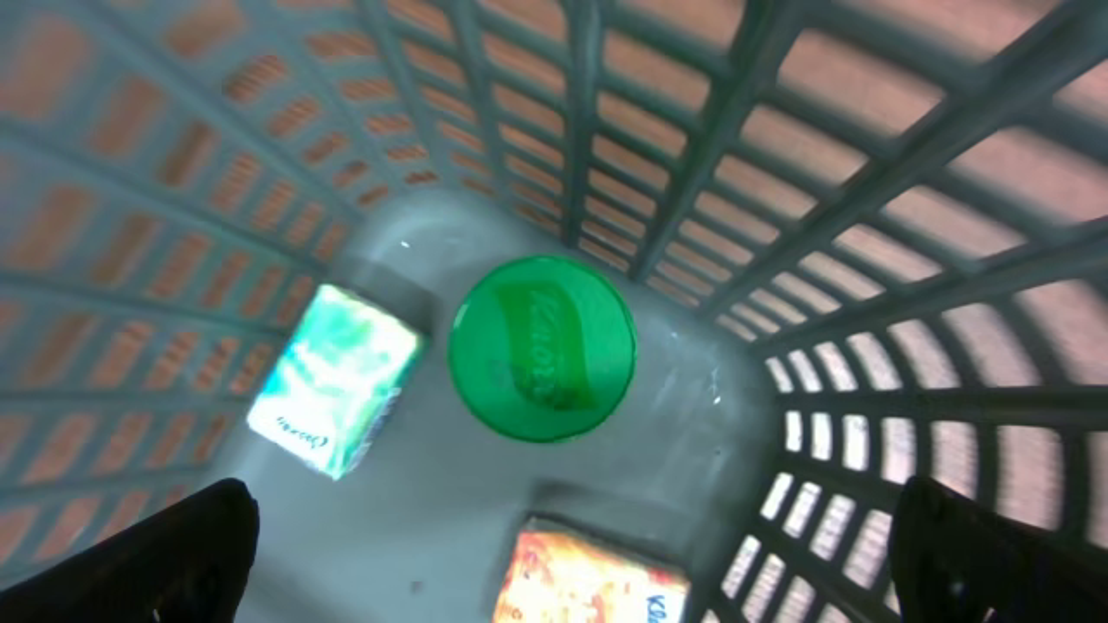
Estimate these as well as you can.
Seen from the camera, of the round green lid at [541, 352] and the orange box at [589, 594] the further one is the orange box.
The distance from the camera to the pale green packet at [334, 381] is 9.9 in.
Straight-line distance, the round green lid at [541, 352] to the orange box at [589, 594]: 4.8 in.
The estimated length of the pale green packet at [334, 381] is 3.0 in.
